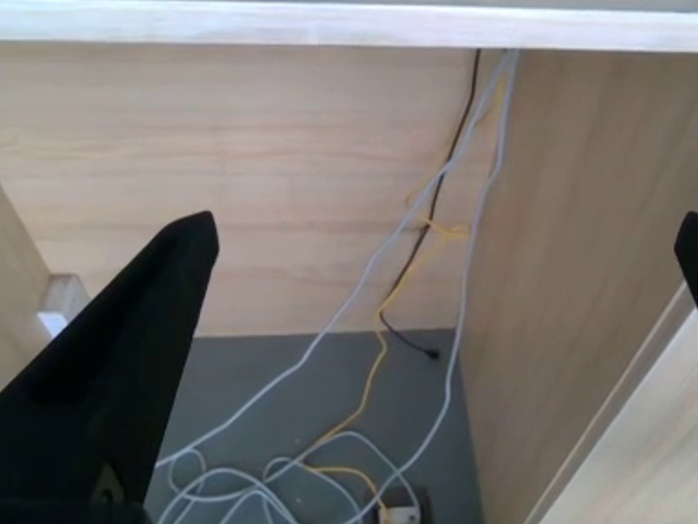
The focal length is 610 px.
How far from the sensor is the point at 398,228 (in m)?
1.009

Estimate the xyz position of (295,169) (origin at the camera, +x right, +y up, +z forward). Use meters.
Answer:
(-0.082, 0.136, 0.928)

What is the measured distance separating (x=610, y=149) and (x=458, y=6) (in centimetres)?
32.2

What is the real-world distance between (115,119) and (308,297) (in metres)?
0.458

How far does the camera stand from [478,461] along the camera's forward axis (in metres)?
1.045

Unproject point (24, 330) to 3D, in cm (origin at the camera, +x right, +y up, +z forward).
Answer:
(-49.9, -10.7, 99.5)

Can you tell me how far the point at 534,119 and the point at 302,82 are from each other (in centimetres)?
30.7

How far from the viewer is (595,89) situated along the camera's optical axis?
553 mm

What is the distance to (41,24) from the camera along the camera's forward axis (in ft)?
0.883

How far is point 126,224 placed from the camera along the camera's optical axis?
1.016 m

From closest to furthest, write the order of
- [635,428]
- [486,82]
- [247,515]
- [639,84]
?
[639,84] → [635,428] → [486,82] → [247,515]

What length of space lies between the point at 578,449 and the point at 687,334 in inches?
8.86

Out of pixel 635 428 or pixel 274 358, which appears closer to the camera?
pixel 635 428

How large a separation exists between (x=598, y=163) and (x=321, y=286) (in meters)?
0.662

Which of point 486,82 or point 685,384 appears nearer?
point 685,384

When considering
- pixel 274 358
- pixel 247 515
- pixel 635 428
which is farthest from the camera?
pixel 274 358

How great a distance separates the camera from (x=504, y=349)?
86.9 cm

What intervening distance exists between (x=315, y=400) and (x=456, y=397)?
0.261m

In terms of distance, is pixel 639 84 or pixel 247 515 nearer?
pixel 639 84

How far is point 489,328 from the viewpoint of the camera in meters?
0.947

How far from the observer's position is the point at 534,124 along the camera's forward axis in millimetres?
708

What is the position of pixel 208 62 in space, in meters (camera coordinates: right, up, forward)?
(-0.181, 0.254, 0.802)

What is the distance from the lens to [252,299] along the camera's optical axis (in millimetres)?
1161
